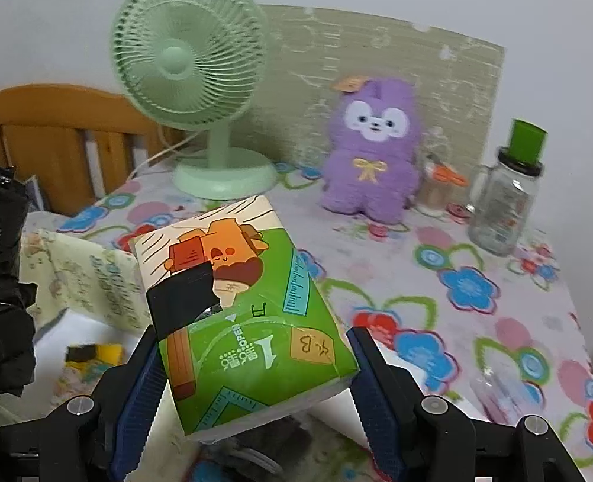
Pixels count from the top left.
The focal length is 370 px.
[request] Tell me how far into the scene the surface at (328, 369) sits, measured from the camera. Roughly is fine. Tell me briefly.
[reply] Around 0.10 m.
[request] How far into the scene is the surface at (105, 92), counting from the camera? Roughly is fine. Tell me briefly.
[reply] It's roughly 0.67 m from the lens.
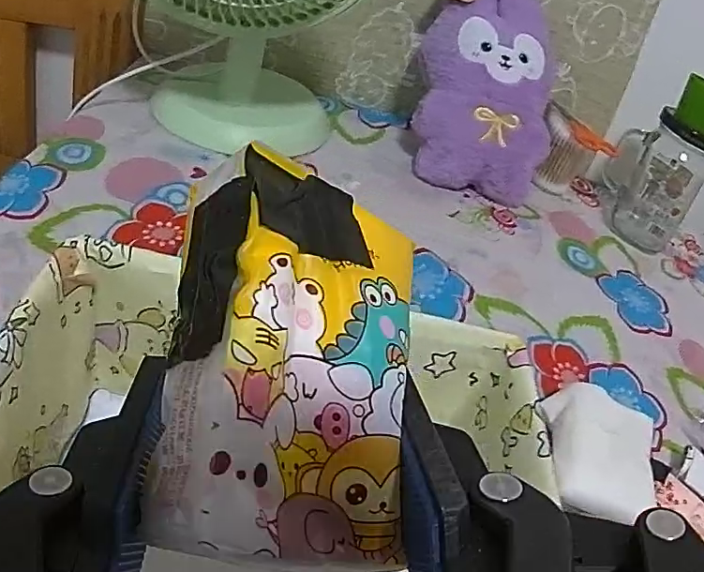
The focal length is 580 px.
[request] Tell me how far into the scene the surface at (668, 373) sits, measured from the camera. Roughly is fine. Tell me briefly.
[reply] Around 0.42 m.
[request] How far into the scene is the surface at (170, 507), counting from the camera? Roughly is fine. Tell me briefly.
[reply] It's roughly 0.08 m from the lens.
